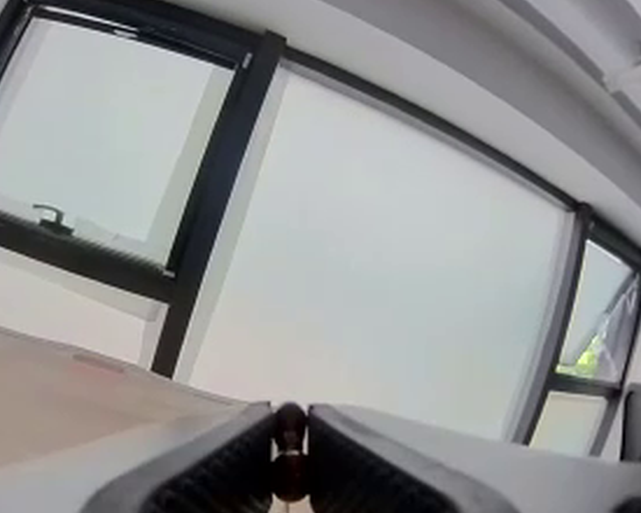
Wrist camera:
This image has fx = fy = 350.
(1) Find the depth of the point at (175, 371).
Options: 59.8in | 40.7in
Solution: 40.7in
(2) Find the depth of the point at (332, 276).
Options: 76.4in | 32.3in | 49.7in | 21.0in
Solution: 49.7in
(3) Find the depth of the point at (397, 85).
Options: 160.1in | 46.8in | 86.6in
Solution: 46.8in
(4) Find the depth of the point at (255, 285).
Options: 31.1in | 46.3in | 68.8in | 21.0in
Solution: 46.3in
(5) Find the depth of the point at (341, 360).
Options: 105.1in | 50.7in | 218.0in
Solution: 50.7in
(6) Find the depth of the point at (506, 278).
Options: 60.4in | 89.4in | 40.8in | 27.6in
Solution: 60.4in
